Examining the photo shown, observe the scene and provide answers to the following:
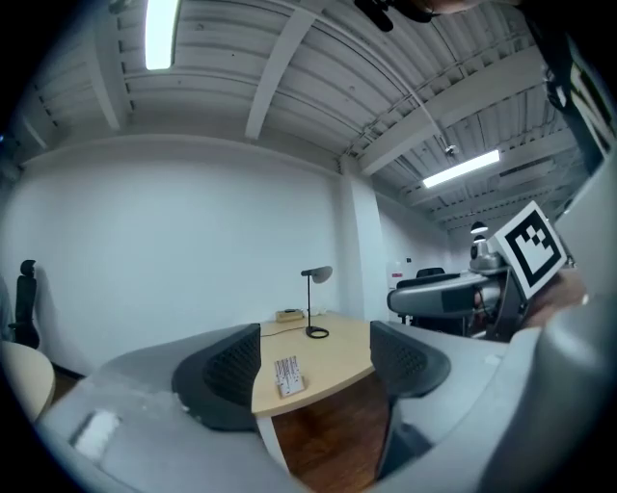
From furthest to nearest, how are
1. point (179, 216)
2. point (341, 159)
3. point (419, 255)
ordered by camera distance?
point (419, 255)
point (341, 159)
point (179, 216)

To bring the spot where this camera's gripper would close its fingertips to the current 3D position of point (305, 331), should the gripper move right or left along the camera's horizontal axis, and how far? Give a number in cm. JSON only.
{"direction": "left", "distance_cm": 6.7}

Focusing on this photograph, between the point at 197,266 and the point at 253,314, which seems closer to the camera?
the point at 197,266

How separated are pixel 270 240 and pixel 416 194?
3200mm

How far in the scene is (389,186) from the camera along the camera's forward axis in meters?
2.599

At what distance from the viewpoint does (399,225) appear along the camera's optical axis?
8.703ft

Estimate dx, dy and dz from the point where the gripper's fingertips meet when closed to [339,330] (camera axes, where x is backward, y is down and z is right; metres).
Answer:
(-0.852, 0.515, 0.181)

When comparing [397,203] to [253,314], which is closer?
[253,314]

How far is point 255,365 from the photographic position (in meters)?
0.075

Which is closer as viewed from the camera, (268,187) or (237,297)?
(237,297)

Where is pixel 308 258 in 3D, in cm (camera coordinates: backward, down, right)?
(-155.0, 7.7, -4.6)

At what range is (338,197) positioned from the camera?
6.268 ft

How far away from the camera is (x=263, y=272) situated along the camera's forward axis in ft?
4.259

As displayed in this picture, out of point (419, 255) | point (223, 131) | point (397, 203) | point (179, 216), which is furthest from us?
point (419, 255)

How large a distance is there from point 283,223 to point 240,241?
18.30 inches

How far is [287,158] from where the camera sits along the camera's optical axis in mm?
1550

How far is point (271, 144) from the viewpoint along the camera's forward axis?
1.426 metres

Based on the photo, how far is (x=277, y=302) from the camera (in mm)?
1314

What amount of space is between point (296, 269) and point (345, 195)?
1164 mm

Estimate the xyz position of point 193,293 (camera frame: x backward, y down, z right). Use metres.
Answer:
(-0.978, 0.344, -0.984)

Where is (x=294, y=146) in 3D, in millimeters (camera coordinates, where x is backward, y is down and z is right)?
(-1580, -1303, -233)

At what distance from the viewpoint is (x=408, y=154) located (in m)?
1.799

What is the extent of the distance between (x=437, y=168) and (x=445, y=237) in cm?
384.5

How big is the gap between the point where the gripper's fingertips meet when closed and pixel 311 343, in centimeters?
83.8

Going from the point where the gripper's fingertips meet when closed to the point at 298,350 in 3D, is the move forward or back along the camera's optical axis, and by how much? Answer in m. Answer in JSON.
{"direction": "forward", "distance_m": 0.592}

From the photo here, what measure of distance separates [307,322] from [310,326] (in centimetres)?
22.3

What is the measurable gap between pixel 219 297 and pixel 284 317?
0.593 meters
